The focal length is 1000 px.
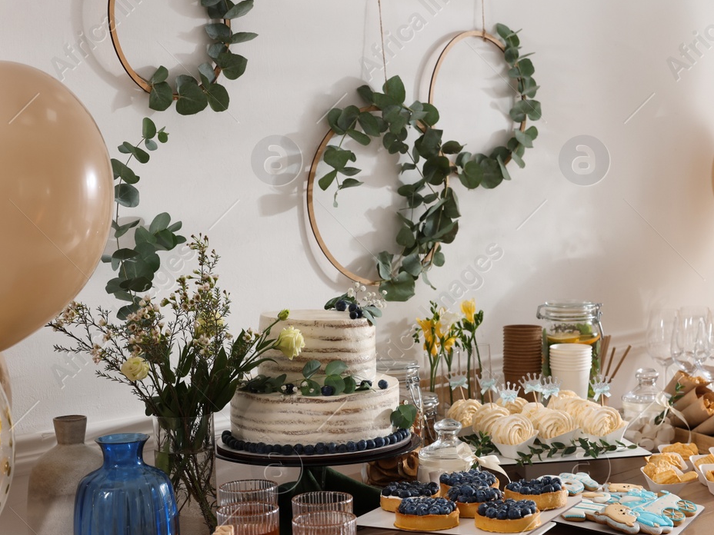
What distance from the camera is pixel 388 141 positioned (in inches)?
93.5

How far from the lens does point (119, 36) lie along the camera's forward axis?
2004 millimetres

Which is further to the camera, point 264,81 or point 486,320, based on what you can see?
point 486,320

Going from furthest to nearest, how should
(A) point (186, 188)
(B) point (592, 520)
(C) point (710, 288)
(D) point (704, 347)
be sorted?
(C) point (710, 288) > (D) point (704, 347) > (A) point (186, 188) > (B) point (592, 520)

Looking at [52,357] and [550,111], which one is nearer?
[52,357]

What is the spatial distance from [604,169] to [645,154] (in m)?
0.20

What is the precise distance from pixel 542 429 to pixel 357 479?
390 millimetres

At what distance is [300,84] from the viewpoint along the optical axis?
2.27m

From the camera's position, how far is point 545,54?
279 centimetres

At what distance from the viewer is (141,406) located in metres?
2.05

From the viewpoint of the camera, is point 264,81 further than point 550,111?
No

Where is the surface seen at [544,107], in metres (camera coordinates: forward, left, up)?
(2.79, -0.52, 0.45)

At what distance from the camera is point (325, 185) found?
2.26m

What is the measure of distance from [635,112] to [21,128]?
2098mm

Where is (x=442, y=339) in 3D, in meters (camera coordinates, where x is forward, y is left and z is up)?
(2.37, -0.20, -0.17)

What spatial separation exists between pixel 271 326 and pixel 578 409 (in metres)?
0.71

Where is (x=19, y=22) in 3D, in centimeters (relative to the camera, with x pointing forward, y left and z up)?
(188, 61, 44)

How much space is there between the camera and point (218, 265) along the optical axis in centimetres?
214

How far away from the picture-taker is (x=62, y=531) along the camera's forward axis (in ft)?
5.32

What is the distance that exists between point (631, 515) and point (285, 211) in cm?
101

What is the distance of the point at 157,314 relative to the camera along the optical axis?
5.73ft

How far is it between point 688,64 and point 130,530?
2436 millimetres

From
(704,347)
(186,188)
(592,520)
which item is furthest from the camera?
(704,347)
